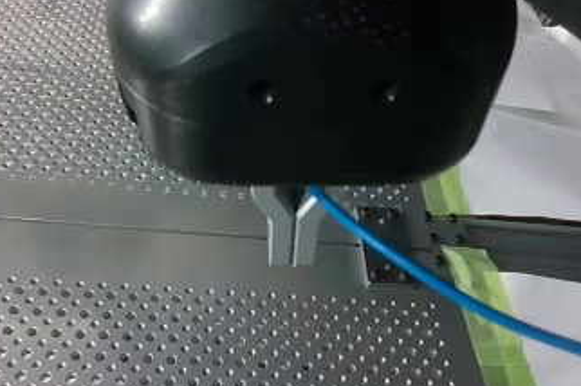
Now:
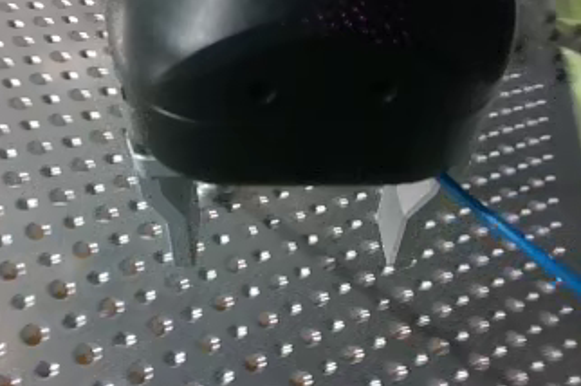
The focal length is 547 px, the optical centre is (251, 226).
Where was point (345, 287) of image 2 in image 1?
out of view
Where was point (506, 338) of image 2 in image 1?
out of view
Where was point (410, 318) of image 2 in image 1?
out of view
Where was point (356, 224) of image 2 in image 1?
out of view
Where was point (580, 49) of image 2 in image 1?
[459, 241]
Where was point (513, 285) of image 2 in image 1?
out of view
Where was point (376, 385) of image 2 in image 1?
out of view
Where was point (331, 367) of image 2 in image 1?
out of view
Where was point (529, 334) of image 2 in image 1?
out of view
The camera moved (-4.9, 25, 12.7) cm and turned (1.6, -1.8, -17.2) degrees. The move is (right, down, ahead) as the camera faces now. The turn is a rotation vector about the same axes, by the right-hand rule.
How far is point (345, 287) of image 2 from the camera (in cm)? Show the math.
Match in image 1: out of view, so can't triangulate
Depth ≈ 24.9 cm
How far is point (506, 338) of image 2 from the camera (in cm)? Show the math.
Match in image 1: out of view, so can't triangulate
Depth ≈ 26.2 cm
